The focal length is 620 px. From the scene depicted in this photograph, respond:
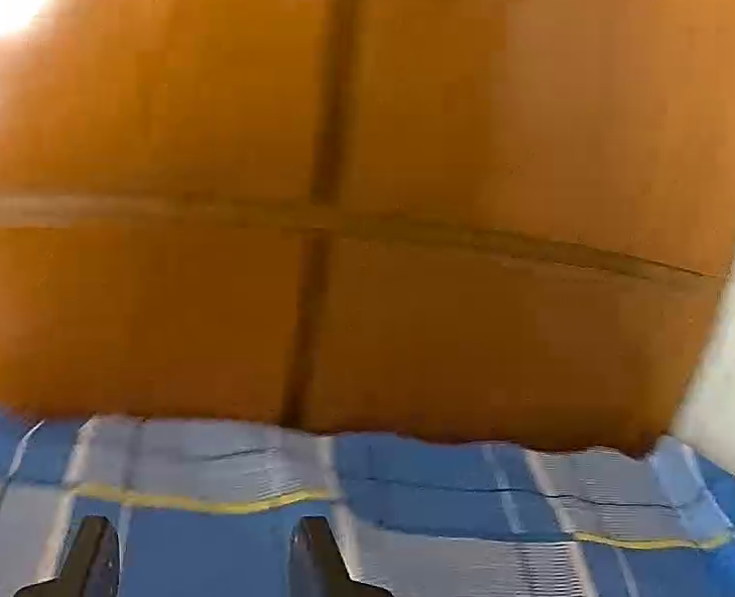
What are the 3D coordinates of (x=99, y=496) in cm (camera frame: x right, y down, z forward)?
(-15.9, 11.9, 33.4)

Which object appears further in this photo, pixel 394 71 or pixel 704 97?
pixel 704 97

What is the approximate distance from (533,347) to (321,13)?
0.294m

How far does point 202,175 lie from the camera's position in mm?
374

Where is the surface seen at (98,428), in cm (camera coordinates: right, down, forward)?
(-18.3, 8.9, 39.0)

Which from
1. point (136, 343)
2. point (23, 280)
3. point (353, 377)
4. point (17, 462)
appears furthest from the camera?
point (353, 377)

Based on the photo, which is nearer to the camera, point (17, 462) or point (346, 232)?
point (17, 462)

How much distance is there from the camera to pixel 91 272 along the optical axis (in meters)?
0.381

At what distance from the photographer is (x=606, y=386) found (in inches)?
20.63

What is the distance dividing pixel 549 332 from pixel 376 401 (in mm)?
151

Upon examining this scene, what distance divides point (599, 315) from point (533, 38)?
8.81 inches

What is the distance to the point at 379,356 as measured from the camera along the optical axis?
456 millimetres

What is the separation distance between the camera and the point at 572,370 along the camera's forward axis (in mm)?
506

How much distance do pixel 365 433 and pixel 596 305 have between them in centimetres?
21.5

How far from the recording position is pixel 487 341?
0.473 meters

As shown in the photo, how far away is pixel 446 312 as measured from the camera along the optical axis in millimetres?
454

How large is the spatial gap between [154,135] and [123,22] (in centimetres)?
7.4

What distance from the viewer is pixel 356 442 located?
453 millimetres

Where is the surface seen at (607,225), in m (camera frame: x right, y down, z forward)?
(0.189, -0.059, 0.456)

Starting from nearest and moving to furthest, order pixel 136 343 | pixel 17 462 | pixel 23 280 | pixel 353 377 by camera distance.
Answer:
pixel 17 462
pixel 23 280
pixel 136 343
pixel 353 377

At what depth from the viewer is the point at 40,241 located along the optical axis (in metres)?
0.364

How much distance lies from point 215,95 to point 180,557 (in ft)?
0.893
